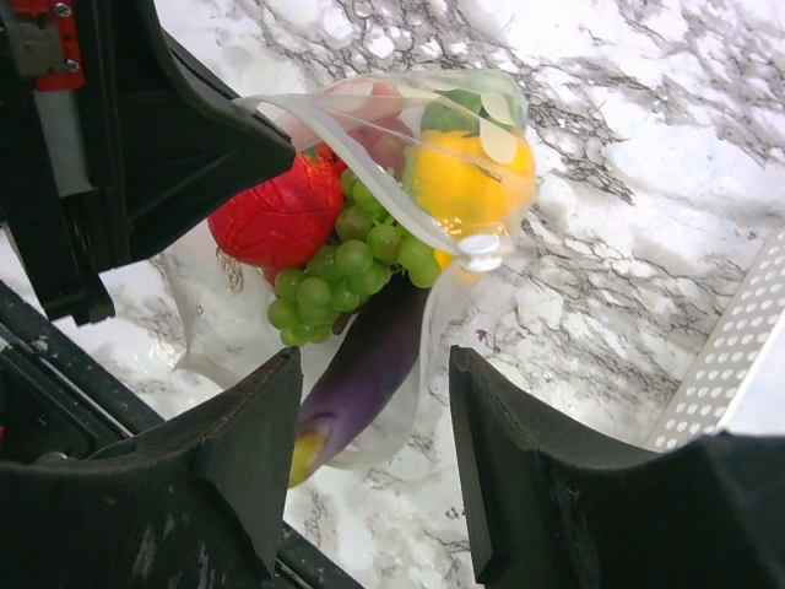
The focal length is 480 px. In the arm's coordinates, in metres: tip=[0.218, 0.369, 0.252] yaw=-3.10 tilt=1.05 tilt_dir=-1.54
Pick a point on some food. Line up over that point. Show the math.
Food: pixel (377, 355)
Going straight down, the gripper lands at: (386, 371)
Offset right in the image ~ -0.006 m
Offset up in the image ~ 0.009 m
Image right, in the arm's axes = (cos(yaw), sin(yaw)) = (cos(-3.10), sin(-3.10)) = (-0.999, -0.042)
Image up, in the arm's axes = (-sin(yaw), cos(yaw)) = (0.042, -0.999)
Move = offset right * image right + offset up * image up = -0.006 * (-0.999, -0.042) + 0.009 * (0.042, -0.999) = (0.006, -0.009) m
New position = tip + move = (0.218, 0.369) + (0.006, -0.009) = (0.224, 0.360) m
Length of the move = sqrt(0.006**2 + (-0.009)**2) = 0.011 m
Lined up already (within 0.02 m)? 0.011 < 0.02, so yes
